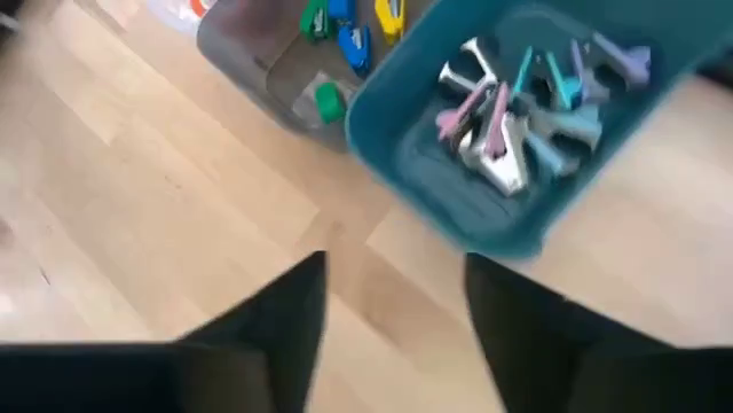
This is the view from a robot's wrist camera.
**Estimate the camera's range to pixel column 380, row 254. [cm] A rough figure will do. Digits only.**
30

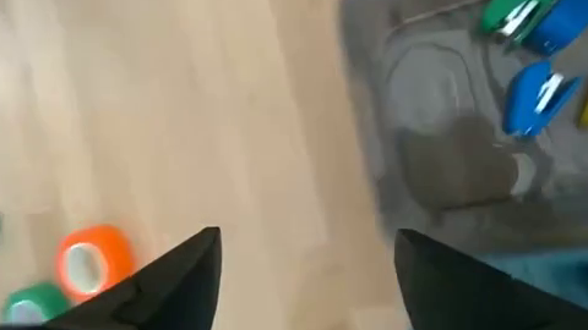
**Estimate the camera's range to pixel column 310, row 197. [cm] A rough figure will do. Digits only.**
28

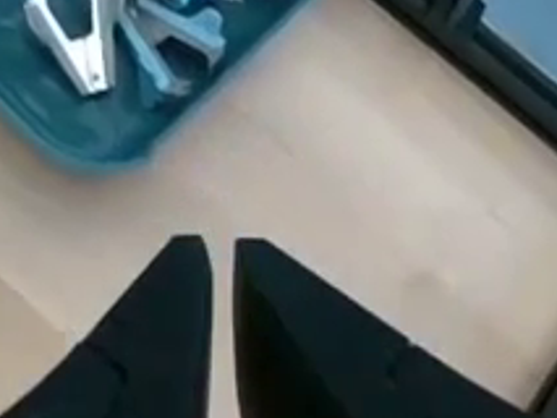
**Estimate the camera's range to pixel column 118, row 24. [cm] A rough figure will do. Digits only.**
40

